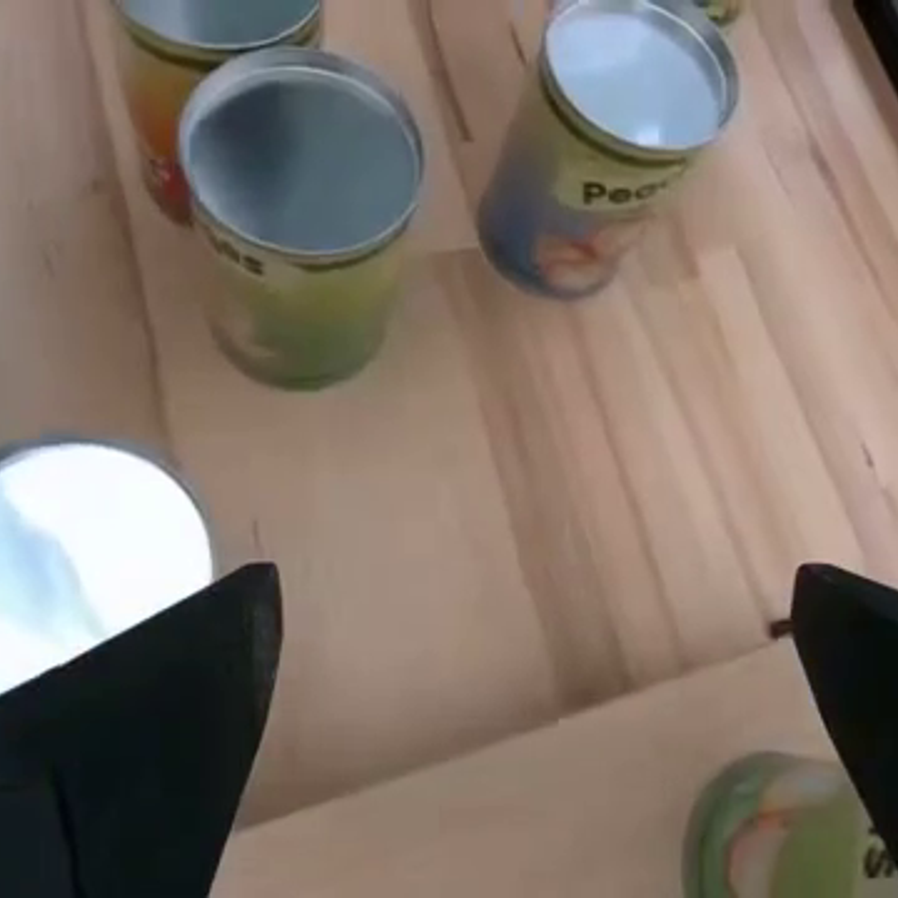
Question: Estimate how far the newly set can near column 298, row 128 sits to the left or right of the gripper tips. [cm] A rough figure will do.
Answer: Left 6 cm

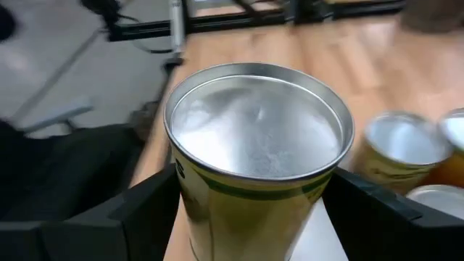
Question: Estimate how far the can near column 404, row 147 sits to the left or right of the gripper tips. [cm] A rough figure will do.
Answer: Right 15 cm

